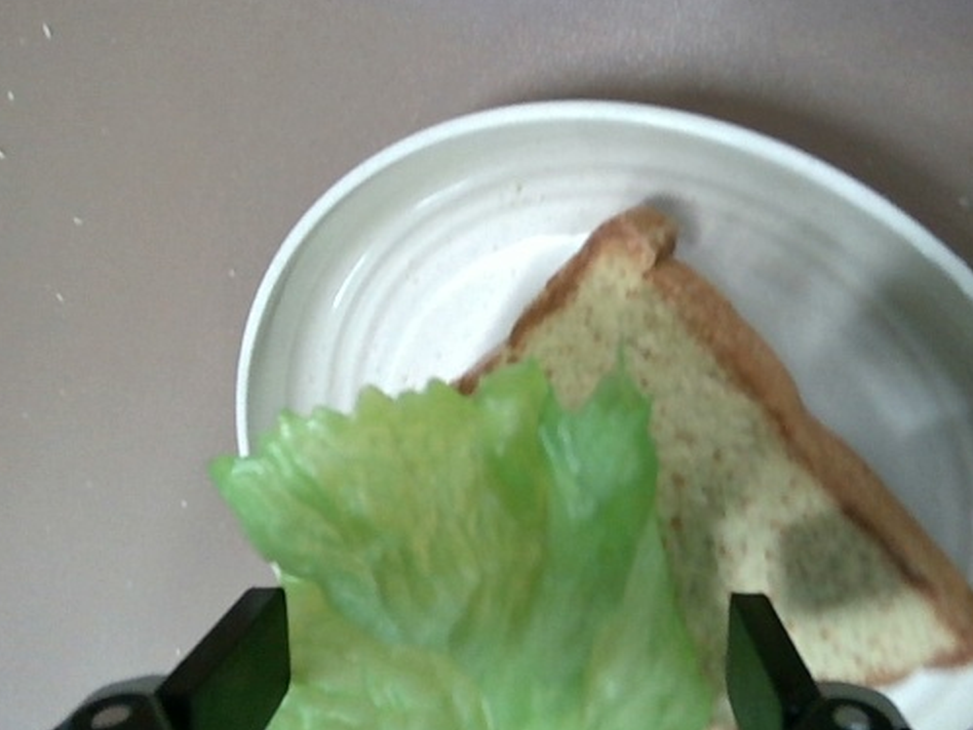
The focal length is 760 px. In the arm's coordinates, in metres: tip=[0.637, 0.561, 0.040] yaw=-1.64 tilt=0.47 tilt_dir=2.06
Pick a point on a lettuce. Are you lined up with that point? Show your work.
Lettuce: pixel (490, 643)
Where the gripper would land: (516, 609)
Error right in the picture ~ 0.006 m (as if seen from straight overhead; perspective puts the point's pixel left of the landing spot)
Error up in the picture ~ 0.011 m (as if seen from straight overhead; perspective puts the point's pixel below the landing spot)
Picture right, in the arm's axes = (cos(yaw), sin(yaw)) = (cos(-1.64), sin(-1.64)) = (-0.069, -0.998)
Picture up, in the arm's axes = (-sin(yaw), cos(yaw)) = (0.998, -0.069)
Move = error right * picture right + error up * picture up = 0.006 * (-0.069, -0.998) + 0.011 * (0.998, -0.069) = (0.011, -0.007) m
Goal = tip + move = (0.637, 0.561) + (0.011, -0.007) = (0.648, 0.554) m
Distance to move = sqrt(0.011**2 + (-0.007)**2) = 0.013 m
Lined up (within 0.02 m)? 0.013 < 0.02, so yes
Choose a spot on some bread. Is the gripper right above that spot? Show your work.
Bread: pixel (771, 508)
Where the gripper would land: (516, 609)
Error right in the picture ~ 0.049 m
Error up in the picture ~ 0.024 m
Picture right, in the arm's axes = (cos(yaw), sin(yaw)) = (cos(-1.64), sin(-1.64)) = (-0.069, -0.998)
Picture up, in the arm's axes = (-sin(yaw), cos(yaw)) = (0.998, -0.069)
Move = error right * picture right + error up * picture up = 0.049 * (-0.069, -0.998) + 0.024 * (0.998, -0.069) = (0.021, -0.051) m
Goal = tip + move = (0.637, 0.561) + (0.021, -0.051) = (0.658, 0.510) m
Distance to move = sqrt(0.021**2 + (-0.051)**2) = 0.055 m
Lined up (within 0.02 m)? 0.055 >= 0.02, so no
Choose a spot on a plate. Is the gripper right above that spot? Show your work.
Plate: pixel (408, 272)
Where the gripper would land: (516, 609)
Error right in the picture ~ -0.040 m
Error up in the picture ~ 0.064 m
Picture right, in the arm's axes = (cos(yaw), sin(yaw)) = (cos(-1.64), sin(-1.64)) = (-0.069, -0.998)
Picture up, in the arm's axes = (-sin(yaw), cos(yaw)) = (0.998, -0.069)
Move = error right * picture right + error up * picture up = -0.040 * (-0.069, -0.998) + 0.064 * (0.998, -0.069) = (0.067, 0.036) m
Goal = tip + move = (0.637, 0.561) + (0.067, 0.036) = (0.704, 0.597) m
Distance to move = sqrt(0.067**2 + 0.036**2) = 0.076 m
Lined up (within 0.02 m)? 0.076 >= 0.02, so no
